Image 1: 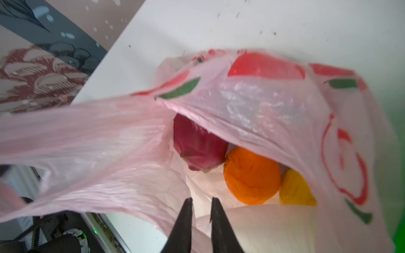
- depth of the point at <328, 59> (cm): 23.4
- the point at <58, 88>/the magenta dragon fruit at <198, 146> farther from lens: point at <58, 88>
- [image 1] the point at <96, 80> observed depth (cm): 34.7
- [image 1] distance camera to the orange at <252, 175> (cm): 16.5
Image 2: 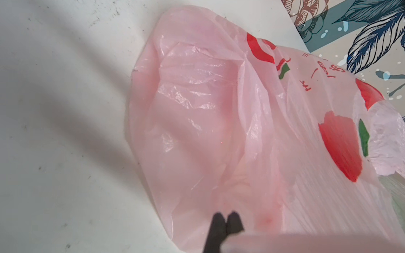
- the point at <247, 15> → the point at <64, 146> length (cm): 33.9
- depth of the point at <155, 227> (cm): 20.4
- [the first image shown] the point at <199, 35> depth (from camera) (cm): 30.3
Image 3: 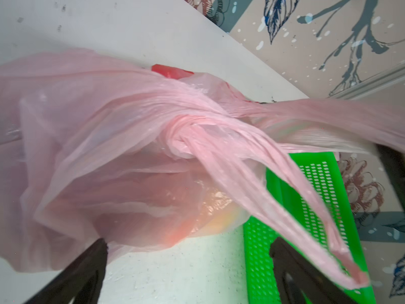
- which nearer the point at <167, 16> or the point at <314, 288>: point at <314, 288>
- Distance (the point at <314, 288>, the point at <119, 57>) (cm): 33.0
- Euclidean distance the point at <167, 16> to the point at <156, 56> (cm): 12.1
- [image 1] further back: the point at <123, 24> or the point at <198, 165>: point at <123, 24>
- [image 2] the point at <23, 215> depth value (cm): 14.8
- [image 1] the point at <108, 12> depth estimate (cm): 37.3
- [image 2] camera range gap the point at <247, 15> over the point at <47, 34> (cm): 22.7
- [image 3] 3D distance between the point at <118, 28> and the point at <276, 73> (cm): 54.2
